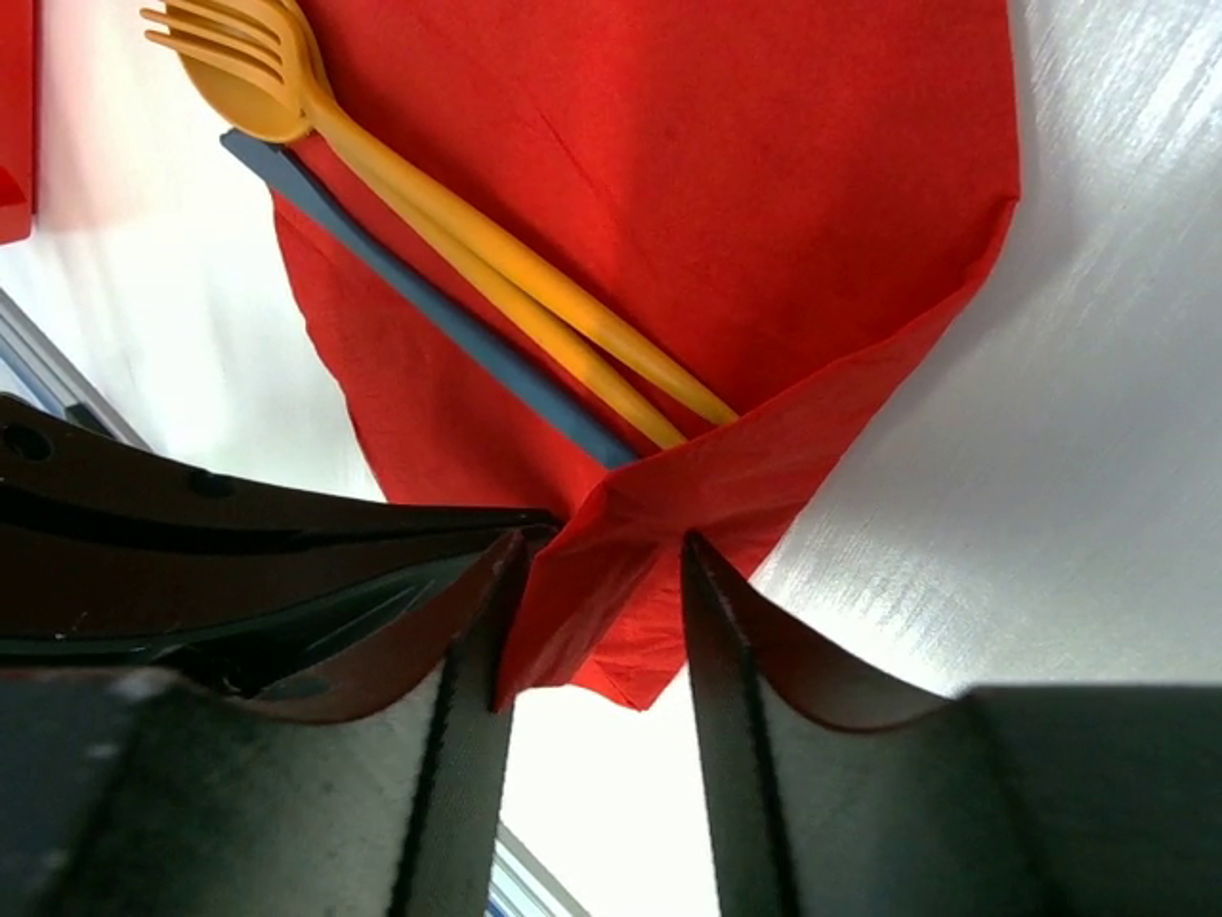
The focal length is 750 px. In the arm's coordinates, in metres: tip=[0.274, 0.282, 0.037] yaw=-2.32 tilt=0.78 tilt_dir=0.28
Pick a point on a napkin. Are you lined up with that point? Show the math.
Napkin: at (778, 180)
Spot straight below the gripper: (668, 502)
Offset right in the image: about 0.020 m
Offset up in the image: about 0.070 m
Image right, in the arm's axes = (cos(yaw), sin(yaw)) = (cos(-2.32), sin(-2.32)) = (-0.681, -0.732)
Image up, in the arm's axes = (-sin(yaw), cos(yaw)) = (0.732, -0.681)
Move = offset right * image right + offset up * image up = 0.020 * (-0.681, -0.732) + 0.070 * (0.732, -0.681) = (0.038, -0.062) m
Goal = tip + move = (0.274, 0.282) + (0.038, -0.062) = (0.312, 0.220) m
Distance to move = sqrt(0.038^2 + (-0.062)^2) = 0.073 m
Lined up (within 0.02 m)? 0.073 >= 0.02, so no
